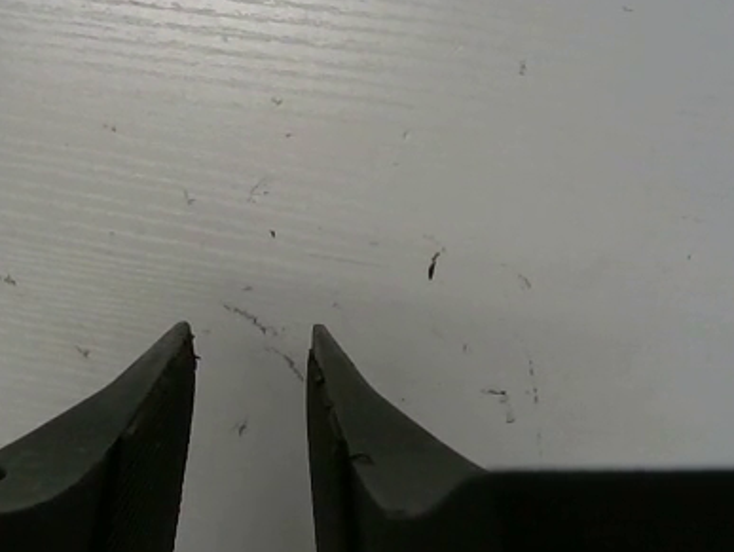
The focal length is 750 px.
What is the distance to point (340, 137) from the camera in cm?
22.5

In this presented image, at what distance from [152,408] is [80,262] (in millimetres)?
137

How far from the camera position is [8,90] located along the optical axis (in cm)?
20.7

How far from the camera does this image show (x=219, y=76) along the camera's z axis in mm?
216

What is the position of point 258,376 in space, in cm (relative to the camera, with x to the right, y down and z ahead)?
(-3.5, 3.2, 23.4)

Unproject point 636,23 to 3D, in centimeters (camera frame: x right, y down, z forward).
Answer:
(8.1, -7.7, 23.3)

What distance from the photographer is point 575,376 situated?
0.821 feet

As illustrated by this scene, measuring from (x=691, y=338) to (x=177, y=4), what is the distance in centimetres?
19.3

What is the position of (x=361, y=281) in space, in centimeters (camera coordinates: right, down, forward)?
(-0.2, 0.2, 23.4)

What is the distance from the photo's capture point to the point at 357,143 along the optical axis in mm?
226

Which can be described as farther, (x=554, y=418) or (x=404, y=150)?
(x=554, y=418)

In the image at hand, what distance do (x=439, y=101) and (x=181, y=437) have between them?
0.141 metres

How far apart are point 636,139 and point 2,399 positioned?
8.42 inches

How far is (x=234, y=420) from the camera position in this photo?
0.235 m

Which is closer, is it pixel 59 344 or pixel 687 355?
pixel 59 344

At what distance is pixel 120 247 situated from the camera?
8.68 inches

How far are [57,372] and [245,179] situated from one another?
0.277 ft

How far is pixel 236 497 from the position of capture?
240 mm

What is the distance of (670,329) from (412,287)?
8.6 cm

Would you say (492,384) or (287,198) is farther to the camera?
(492,384)

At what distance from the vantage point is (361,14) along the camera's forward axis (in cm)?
22.0
